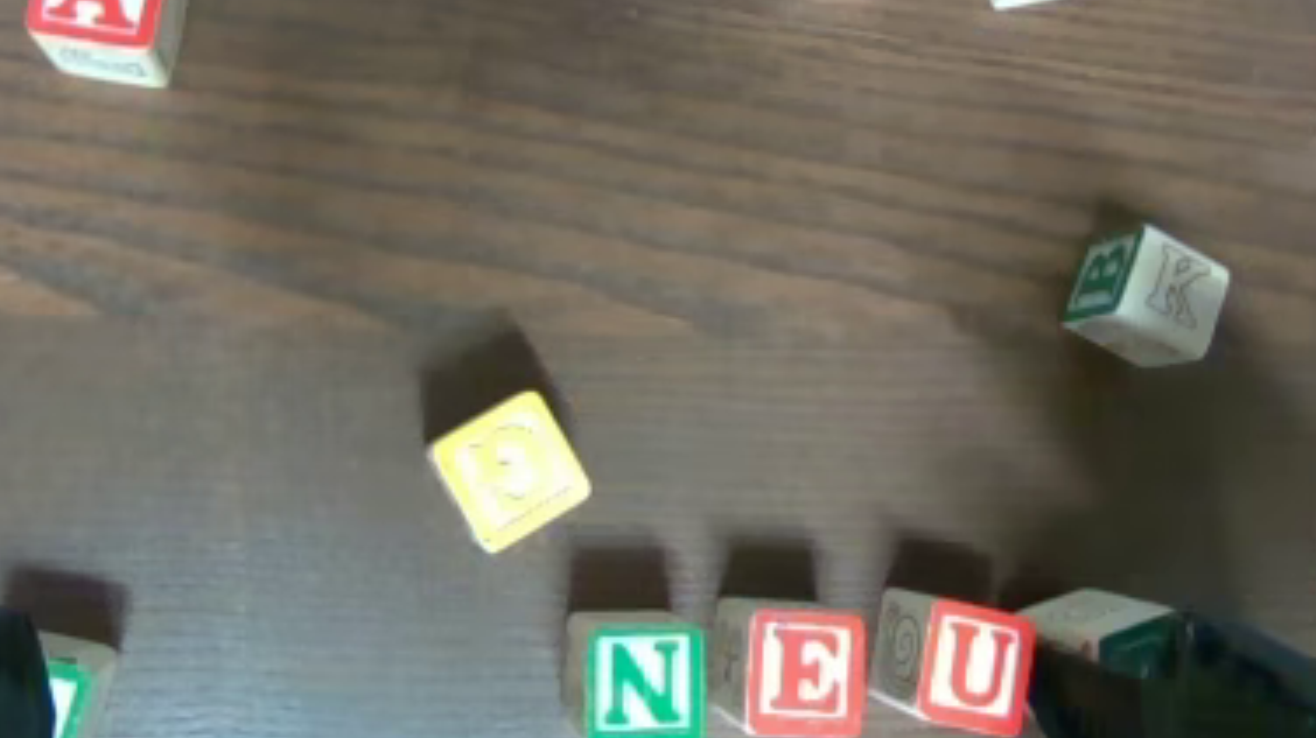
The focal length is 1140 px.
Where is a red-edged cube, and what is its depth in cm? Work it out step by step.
Position in the image: (785, 687)
Edges: (789, 603), (789, 736)
Size in the image = 736 − 603 = 133 px
Physical size ≈ 3.2 cm
Depth = focal length × physical size / size in the image = 1140 × 3.2 / 133 = 27.4 cm
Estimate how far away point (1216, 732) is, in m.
0.082
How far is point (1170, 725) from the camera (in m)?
0.089
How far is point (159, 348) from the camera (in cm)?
29.6
